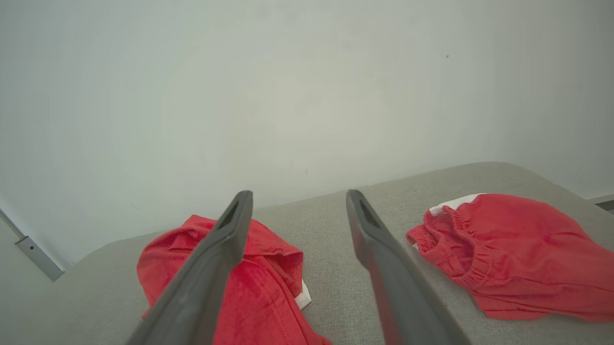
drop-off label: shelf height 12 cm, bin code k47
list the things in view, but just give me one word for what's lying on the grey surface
fabric
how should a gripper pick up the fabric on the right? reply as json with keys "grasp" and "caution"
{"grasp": "pinch a raised fold of the fabric and lift slowly", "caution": "it's soft and bunched up, so it may sag or unfold as it's lifted"}
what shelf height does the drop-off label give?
the label gives a shelf height of 12 cm.
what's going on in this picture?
two crumpled red pieces of fabric lie on a grey surface in front of a plain pale wall, with two gripper fingers reaching in from the bottom.
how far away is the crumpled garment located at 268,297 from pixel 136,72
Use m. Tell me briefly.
The real-world distance between pixel 136,72 and the crumpled garment located at 268,297 is approximately 0.629 m.
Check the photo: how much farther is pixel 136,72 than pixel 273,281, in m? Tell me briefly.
Relative to pixel 273,281, pixel 136,72 is further back by 0.328 m.
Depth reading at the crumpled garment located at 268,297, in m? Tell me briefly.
The z-distance from the camera to the crumpled garment located at 268,297 is 0.226 m.
